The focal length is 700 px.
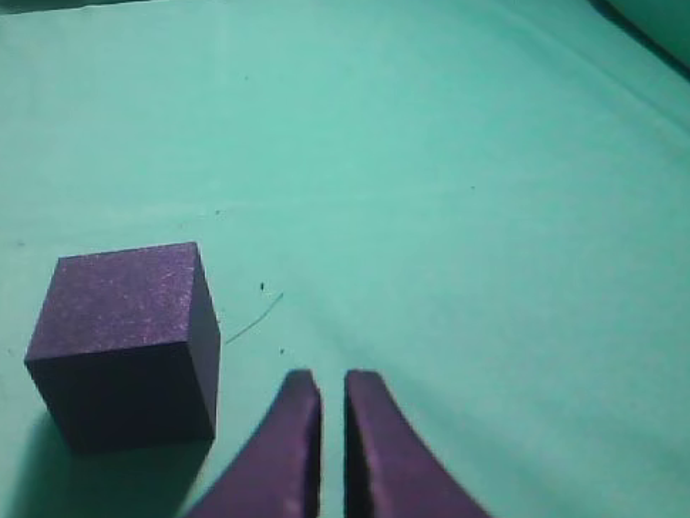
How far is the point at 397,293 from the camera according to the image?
0.33m

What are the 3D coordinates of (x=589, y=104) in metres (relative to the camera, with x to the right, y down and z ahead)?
(0.156, -0.099, 0.446)

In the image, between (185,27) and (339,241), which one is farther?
(185,27)

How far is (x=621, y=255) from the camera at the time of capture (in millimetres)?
340

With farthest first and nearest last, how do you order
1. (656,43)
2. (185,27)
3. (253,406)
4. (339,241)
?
(185,27) > (656,43) > (339,241) > (253,406)

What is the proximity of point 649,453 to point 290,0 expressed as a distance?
49.5cm

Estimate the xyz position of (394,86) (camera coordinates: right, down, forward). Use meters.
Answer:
(0.035, -0.122, 0.486)

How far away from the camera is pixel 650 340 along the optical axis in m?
0.30

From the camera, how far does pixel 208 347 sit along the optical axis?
0.927ft

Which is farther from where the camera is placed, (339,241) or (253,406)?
(339,241)

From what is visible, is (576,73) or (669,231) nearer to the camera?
(669,231)

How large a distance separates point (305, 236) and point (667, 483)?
19.8 cm

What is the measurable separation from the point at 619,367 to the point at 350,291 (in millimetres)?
121

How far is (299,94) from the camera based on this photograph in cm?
48.8

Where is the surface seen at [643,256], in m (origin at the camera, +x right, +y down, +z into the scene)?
(0.142, -0.001, 0.338)

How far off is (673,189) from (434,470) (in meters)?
0.34

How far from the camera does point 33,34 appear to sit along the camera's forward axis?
60.4cm

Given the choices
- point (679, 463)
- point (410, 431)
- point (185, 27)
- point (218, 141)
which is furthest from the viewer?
point (185, 27)

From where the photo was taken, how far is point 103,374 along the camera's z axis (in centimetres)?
24.9

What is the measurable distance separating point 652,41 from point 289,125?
27.2 cm

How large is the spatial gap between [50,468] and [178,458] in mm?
50

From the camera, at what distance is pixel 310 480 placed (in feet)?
0.29

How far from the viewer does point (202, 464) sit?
10.65 inches
